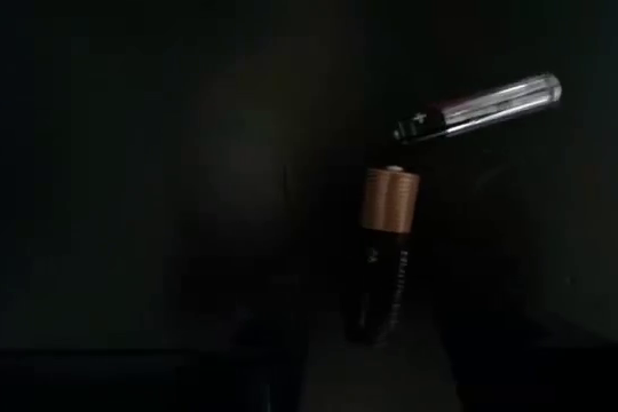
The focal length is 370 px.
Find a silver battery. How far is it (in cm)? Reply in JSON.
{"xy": [483, 105], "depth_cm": 9.3}
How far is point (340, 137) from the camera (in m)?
0.104
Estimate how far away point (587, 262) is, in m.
0.106
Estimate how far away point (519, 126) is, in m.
0.103
